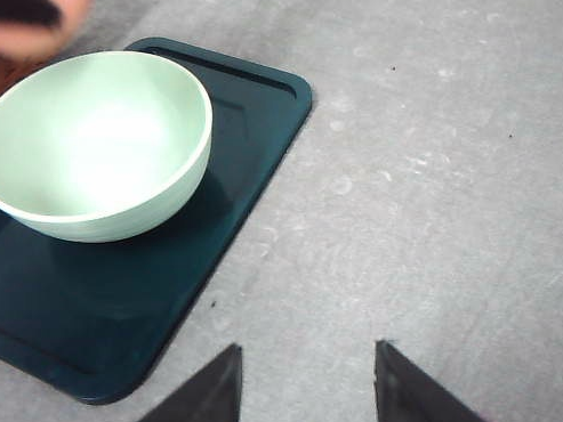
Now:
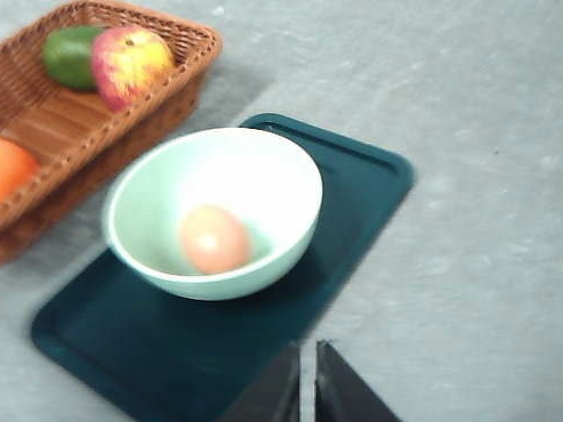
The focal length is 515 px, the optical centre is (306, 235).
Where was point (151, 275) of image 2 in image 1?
[31, 219]
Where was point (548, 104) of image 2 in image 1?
[442, 16]
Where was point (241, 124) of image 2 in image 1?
[121, 50]
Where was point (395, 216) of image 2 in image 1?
[297, 139]
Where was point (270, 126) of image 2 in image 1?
[153, 50]
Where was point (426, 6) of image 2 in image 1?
out of view
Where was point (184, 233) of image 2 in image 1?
[67, 173]
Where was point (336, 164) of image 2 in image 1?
[232, 89]
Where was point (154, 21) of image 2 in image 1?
out of view
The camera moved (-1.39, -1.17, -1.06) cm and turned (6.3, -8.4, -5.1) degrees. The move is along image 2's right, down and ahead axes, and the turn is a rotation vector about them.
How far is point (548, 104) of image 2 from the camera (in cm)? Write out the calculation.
In image 1: (442, 16)
Lens distortion: small
Corrected for the turn = (442, 16) rotated by (-6.3, 8.4, 5.1) degrees = (537, 87)
Parallax in y = 87 − 104 = -17 px
Pixels from centre = 87 − 235 = -148 px
Depth = (focal length × move down − pixels from centre × move ahead) ÷ parallax = (515 × (-1.17) − (-148) × (-1.06)) ÷ (-17) = (-602.55 − 156.88) ÷ (-17) = -759.43 ÷ (-17) = 44.7 cm
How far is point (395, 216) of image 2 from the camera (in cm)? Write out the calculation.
In image 1: (297, 139)
Lens distortion: small
Corrected for the turn = (297, 139) rotated by (-6.3, 8.4, 5.1) degrees = (378, 199)
Parallax in x = 378 − 395 = -17 px
Pixels from centre = 378 − 306 = 72 px
Depth = (focal length × move right − pixels from centre × move ahead) ÷ parallax = (515 × (-1.39) − 72 × (-1.06)) ÷ (-17) = (-715.85 − (-76.32)) ÷ (-17) = -639.53 ÷ (-17) = 37.6 cm
